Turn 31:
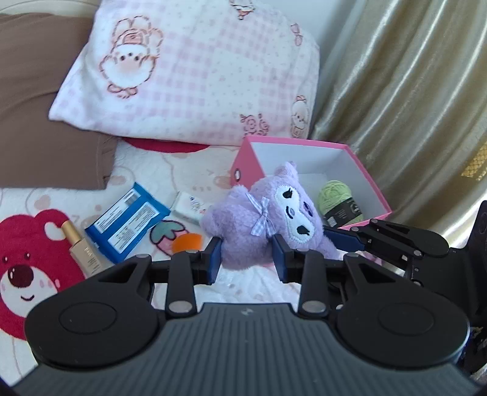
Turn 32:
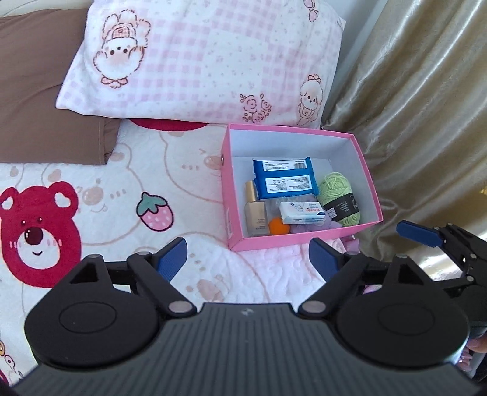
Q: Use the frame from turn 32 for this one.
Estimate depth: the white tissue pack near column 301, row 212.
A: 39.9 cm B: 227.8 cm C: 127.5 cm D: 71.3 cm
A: A
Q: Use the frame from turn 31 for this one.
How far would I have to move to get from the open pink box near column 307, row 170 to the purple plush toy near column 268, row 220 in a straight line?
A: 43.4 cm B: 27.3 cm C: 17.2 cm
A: A
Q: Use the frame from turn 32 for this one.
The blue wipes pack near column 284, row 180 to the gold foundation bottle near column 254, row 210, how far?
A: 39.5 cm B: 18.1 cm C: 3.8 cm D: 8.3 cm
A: D
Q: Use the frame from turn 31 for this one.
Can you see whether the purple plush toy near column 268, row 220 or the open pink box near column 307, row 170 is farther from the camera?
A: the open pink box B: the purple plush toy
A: A
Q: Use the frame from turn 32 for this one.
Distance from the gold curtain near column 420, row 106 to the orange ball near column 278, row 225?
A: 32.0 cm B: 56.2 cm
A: B
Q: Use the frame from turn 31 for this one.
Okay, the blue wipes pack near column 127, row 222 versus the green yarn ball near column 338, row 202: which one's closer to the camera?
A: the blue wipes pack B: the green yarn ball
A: A
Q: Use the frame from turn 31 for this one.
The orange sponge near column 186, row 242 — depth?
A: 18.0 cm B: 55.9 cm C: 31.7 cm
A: C
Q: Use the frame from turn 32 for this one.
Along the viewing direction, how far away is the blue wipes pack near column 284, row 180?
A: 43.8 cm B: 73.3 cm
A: A
